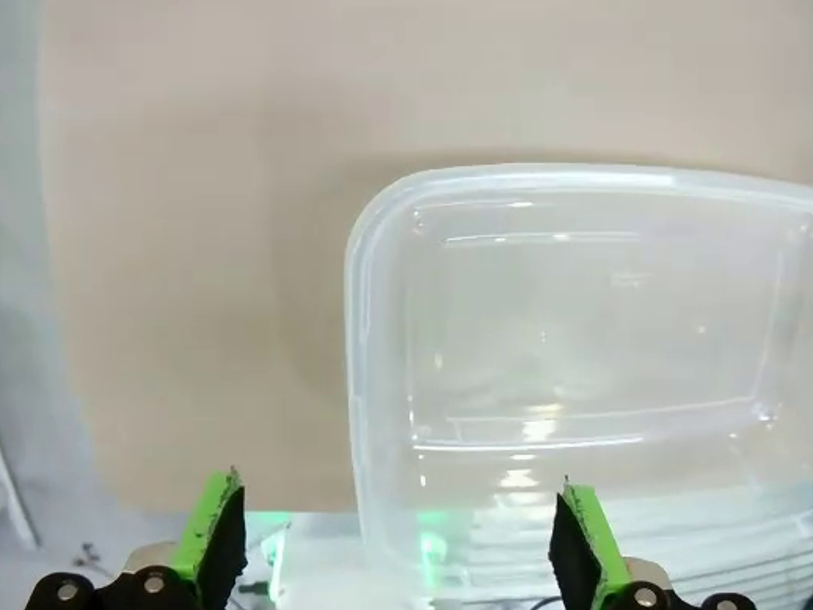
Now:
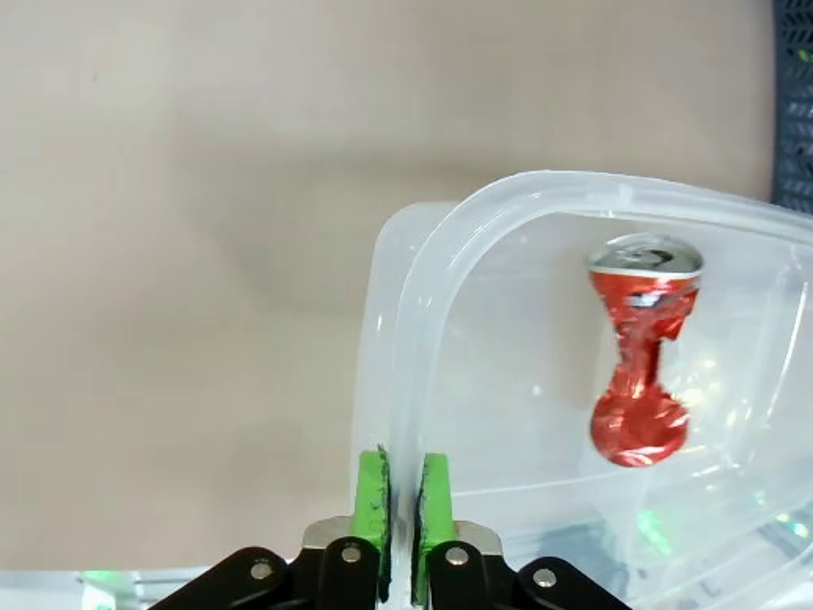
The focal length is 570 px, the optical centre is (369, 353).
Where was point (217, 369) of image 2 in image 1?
[695, 290]
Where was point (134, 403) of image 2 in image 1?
[614, 320]
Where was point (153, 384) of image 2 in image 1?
[637, 302]
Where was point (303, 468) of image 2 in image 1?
[734, 395]
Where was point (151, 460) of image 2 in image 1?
[614, 382]
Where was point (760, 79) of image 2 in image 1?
out of view
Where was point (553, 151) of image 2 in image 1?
out of view
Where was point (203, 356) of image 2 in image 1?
[686, 276]
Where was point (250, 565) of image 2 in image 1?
on the gripper
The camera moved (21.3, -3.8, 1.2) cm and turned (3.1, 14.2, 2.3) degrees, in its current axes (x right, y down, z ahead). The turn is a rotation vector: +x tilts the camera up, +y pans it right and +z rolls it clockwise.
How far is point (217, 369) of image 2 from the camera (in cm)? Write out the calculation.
Match in image 1: (695, 290)
Lens distortion: too large to triangulate
Estimated depth: about 34.6 cm
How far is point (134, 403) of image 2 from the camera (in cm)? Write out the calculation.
Match in image 1: (614, 320)
Lens distortion: too large to triangulate
Estimated depth: about 33.9 cm
